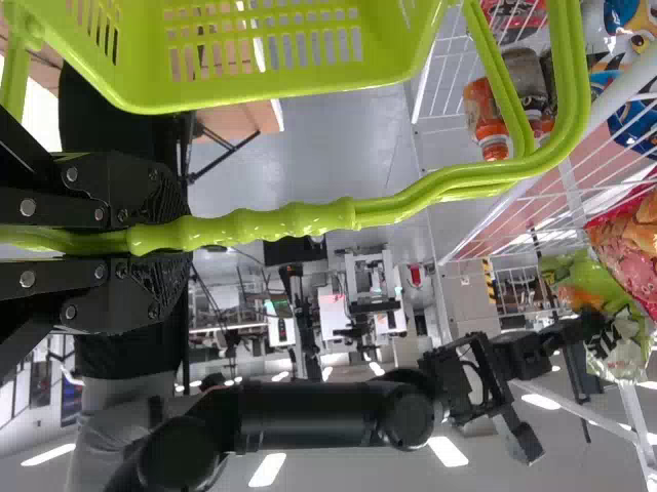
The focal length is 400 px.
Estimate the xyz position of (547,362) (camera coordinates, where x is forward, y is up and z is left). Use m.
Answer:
(0.516, -0.156, -0.283)

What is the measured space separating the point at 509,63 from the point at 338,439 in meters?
0.55

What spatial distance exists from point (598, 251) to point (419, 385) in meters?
0.28

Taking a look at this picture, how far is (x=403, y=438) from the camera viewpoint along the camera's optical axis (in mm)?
472

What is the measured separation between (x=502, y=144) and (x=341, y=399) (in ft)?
1.43

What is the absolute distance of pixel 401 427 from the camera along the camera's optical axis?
472 millimetres

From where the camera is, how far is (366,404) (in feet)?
1.59

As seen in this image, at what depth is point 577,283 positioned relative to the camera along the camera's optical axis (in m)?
0.59

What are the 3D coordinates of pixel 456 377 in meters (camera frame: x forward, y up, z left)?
(0.508, -0.172, -0.162)

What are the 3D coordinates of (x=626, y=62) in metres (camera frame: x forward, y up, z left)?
(0.384, 0.174, -0.288)

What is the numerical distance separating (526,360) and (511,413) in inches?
2.85

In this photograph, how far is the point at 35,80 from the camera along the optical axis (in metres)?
1.31

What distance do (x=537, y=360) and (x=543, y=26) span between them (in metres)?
0.47

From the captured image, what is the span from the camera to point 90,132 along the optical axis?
1.12 m

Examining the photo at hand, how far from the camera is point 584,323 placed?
559mm

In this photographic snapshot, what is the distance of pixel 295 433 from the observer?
1.536ft

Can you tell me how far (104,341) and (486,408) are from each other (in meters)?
1.03

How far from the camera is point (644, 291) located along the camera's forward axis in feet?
1.42
